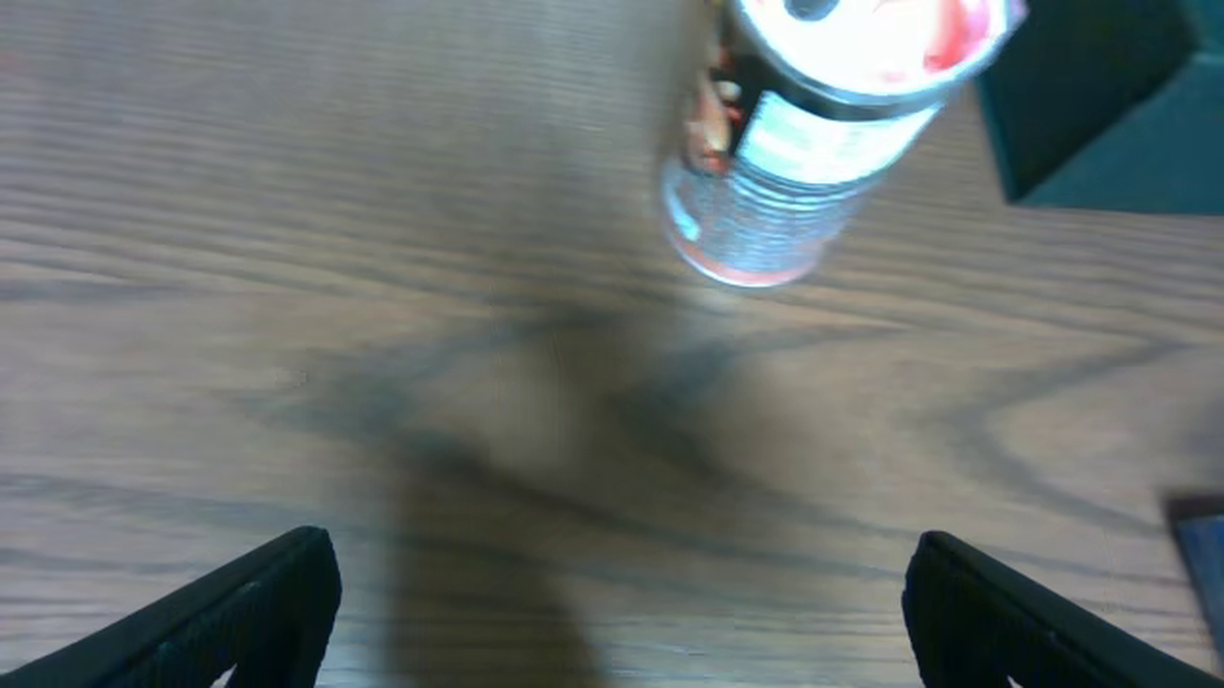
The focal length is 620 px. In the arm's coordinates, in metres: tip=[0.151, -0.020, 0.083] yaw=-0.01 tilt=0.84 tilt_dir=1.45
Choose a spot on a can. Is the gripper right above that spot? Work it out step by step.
Can: pixel (830, 75)
Spot straight below the gripper: (568, 575)
Error right in the image: about 0.048 m
Error up in the image: about 0.101 m
Image right, in the arm's axes = (cos(yaw), sin(yaw)) = (cos(-0.01), sin(-0.01)) = (1.000, -0.010)
Image up, in the arm's axes = (-sin(yaw), cos(yaw)) = (0.010, 1.000)
Move = error right * image right + error up * image up = 0.048 * (1.000, -0.010) + 0.101 * (0.010, 1.000) = (0.049, 0.101) m
New position = tip + move = (0.151, -0.020) + (0.049, 0.101) = (0.200, 0.081) m
Length of the move = sqrt(0.049^2 + 0.101^2) = 0.112 m
Lined up (within 0.02 m)? 0.112 >= 0.02, so no
